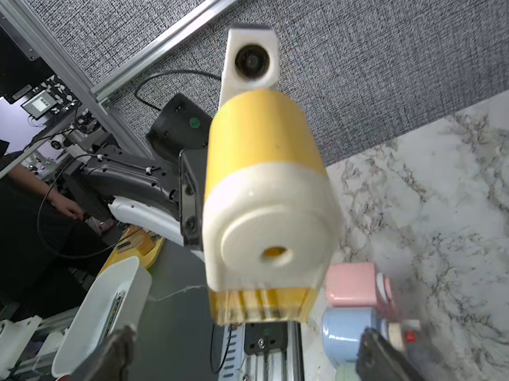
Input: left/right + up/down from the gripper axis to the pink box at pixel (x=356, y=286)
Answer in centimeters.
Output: It's 13.6 cm to the right and 17.6 cm down.
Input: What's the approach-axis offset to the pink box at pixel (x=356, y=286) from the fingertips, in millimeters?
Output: About 203 mm.
